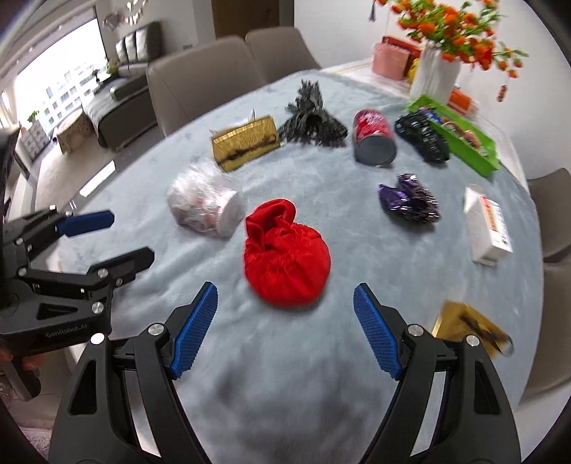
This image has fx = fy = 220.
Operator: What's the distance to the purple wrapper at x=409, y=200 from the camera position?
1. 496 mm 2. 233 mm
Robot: 2
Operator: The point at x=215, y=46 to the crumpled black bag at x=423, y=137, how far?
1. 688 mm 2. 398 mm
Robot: 1
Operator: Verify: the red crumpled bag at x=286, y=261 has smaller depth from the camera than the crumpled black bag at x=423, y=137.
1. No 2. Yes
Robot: 2
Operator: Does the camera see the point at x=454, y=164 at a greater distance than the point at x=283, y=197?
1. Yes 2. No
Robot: 1
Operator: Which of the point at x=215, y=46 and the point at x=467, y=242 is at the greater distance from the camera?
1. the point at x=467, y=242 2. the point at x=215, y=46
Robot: 2
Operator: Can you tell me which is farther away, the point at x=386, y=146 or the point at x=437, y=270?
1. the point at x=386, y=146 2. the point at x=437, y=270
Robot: 1
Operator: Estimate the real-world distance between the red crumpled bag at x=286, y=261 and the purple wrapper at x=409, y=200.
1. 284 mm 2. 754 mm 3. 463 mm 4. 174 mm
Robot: 4
